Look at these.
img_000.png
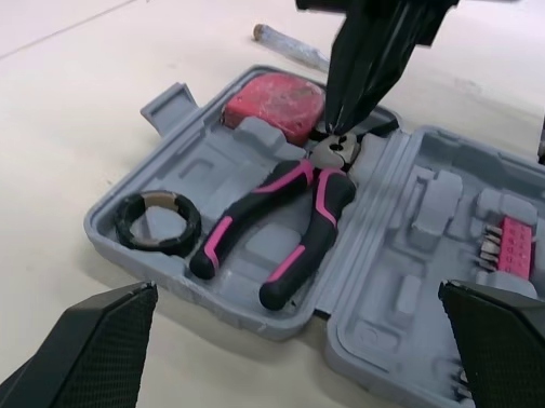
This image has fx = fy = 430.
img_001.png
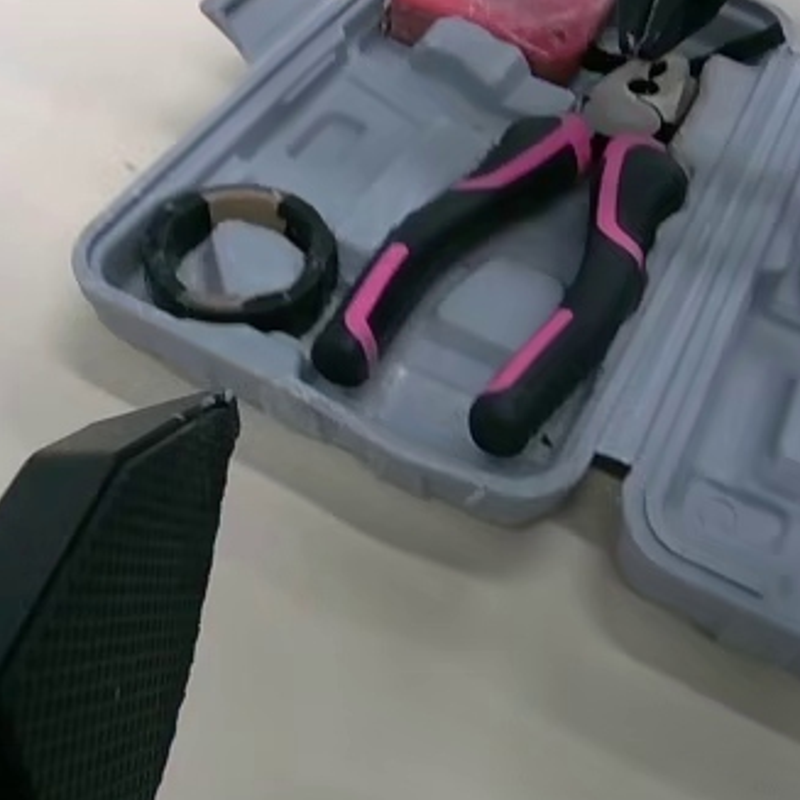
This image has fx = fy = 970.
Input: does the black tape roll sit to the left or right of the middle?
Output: left
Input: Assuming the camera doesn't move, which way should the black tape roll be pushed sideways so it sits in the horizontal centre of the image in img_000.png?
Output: right
